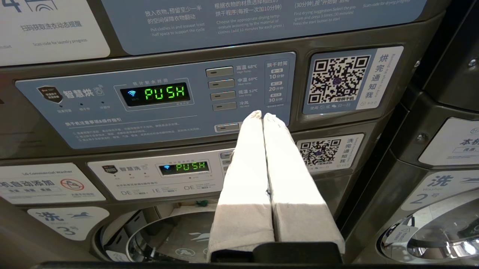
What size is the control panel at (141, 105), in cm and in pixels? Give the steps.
Real span ≈ 27.8 cm
Opposite edges: (43, 116), (291, 89)
Apparent span = √((291 − 43)² + (116 − 89)²) = 249 px
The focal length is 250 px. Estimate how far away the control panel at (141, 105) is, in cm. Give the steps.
Distance = focal length × real span ÷ apparent span = 250 × 27.8 ÷ 249 = 27.9 cm
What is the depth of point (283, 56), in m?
0.241
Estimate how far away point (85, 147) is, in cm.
31.4
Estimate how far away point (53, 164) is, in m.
0.340
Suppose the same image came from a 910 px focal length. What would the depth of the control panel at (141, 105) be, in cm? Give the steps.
Distance = focal length × real span ÷ apparent span = 910 × 27.8 ÷ 249 = 101.6 cm
